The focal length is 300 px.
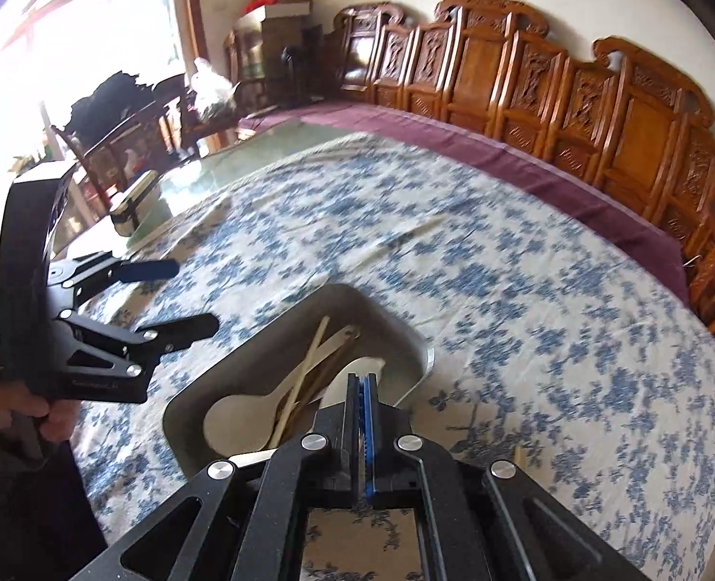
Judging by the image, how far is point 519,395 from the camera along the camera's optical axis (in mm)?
237

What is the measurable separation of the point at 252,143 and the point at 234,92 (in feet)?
3.066

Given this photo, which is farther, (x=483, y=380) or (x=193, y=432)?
(x=483, y=380)

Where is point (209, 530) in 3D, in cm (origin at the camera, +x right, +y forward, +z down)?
(-3.1, 4.0, 4.9)

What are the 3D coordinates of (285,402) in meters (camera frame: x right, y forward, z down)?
(-0.062, 0.237, 0.095)

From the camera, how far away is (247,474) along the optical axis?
6.7 cm

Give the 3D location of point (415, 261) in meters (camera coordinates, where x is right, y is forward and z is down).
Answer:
(0.071, 0.361, -0.037)

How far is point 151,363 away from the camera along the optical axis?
0.404 ft

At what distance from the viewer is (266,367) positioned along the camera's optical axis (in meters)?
0.264

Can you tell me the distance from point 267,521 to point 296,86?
184.8 cm

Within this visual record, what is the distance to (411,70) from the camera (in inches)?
43.99

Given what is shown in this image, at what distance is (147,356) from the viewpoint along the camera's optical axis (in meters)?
0.122

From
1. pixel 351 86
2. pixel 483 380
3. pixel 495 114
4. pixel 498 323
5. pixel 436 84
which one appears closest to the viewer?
pixel 483 380

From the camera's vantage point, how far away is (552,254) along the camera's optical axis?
0.365 metres

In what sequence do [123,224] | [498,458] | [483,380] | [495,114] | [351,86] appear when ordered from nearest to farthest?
1. [498,458]
2. [483,380]
3. [123,224]
4. [495,114]
5. [351,86]

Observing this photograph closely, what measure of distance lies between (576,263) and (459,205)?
20.7cm

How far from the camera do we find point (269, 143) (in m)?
0.708

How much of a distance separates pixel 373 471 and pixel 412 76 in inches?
60.11

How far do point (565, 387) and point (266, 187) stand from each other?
0.558 m

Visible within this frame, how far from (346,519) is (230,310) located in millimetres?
253

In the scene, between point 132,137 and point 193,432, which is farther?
point 132,137

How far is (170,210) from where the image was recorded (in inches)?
20.31

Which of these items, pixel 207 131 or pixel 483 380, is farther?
pixel 207 131
